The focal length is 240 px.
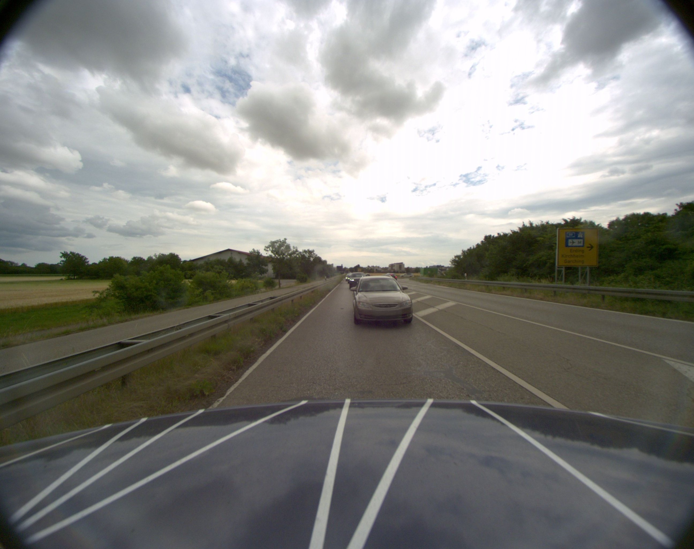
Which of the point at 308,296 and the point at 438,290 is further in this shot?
the point at 438,290

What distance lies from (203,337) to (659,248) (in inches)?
1017

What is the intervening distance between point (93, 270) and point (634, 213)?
112414mm

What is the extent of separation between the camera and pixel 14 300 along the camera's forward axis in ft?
70.7

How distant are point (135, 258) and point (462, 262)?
83.9 meters

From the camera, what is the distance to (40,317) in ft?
50.1

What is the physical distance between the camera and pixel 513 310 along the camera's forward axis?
9.76 metres

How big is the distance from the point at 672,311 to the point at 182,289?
64.2 feet

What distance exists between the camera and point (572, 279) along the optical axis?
1951 centimetres

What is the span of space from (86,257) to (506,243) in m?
104

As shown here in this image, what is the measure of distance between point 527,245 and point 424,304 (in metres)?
19.8

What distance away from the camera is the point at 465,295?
53.4ft

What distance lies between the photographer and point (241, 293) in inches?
813

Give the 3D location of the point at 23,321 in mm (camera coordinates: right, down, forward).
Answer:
(-19118, 2608, 14343)

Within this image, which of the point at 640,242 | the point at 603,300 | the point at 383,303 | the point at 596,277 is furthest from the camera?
the point at 596,277

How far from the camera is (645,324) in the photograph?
22.8ft

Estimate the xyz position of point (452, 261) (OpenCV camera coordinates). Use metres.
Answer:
(16.65, -2.54, 38.77)

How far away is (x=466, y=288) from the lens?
20.1 meters

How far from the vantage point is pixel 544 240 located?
73.1 ft

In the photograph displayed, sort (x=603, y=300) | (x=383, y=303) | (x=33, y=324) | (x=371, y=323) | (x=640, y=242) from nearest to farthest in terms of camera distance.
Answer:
(x=383, y=303) < (x=371, y=323) < (x=603, y=300) < (x=33, y=324) < (x=640, y=242)

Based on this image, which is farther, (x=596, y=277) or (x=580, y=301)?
(x=596, y=277)

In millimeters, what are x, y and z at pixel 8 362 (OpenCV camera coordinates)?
(-7143, 1789, 5120)

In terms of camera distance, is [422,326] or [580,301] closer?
[422,326]
